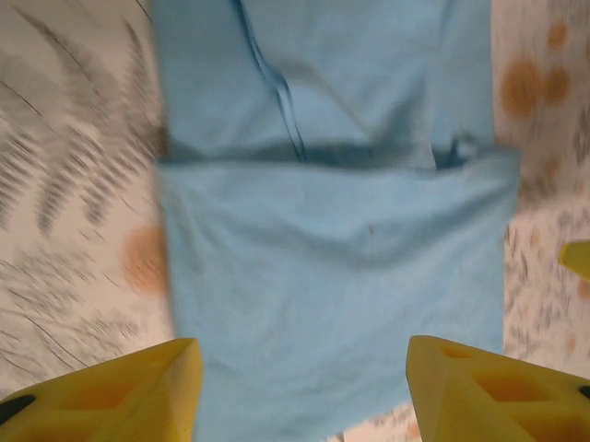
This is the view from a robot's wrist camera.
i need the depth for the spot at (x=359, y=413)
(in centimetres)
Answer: Around 27.1 centimetres.
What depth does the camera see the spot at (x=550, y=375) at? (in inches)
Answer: Around 2.7 inches.
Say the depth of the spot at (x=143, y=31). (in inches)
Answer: Around 6.9 inches.
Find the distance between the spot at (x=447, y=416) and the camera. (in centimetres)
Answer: Around 7.0 centimetres.
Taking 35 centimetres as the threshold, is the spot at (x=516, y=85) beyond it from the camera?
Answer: Nope.
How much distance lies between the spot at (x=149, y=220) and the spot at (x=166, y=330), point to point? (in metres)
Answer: Around 0.064 metres.
